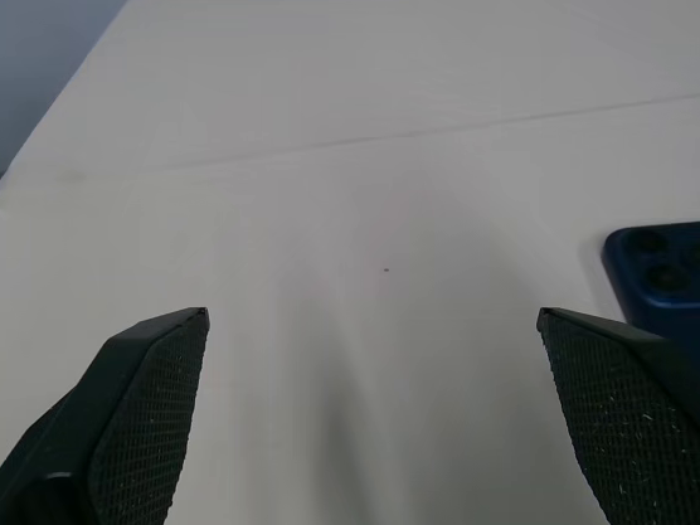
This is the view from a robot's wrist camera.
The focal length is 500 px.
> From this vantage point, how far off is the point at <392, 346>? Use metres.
0.195m
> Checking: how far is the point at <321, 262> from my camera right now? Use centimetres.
23.3cm
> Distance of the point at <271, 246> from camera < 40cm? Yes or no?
Yes
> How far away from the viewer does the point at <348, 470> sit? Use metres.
0.165m
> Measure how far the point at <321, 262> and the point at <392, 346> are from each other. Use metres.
0.058m
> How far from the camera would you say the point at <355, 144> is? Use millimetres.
299mm
